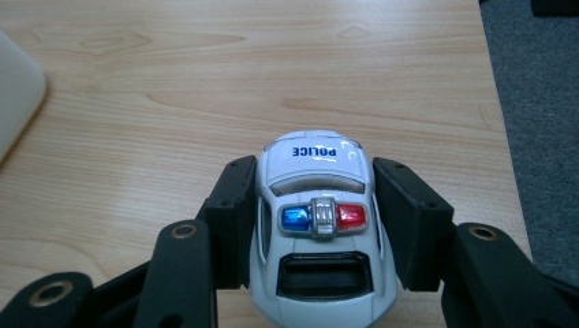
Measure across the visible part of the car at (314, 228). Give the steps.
Actual size ≈ 3.6 cm
Edges: (254, 230), (383, 227)
Size in pixels = √((383 − 254)² + (230 − 227)²) = 129 px
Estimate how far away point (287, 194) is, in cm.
8.3
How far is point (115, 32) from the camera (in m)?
0.227
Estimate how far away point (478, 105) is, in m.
0.156
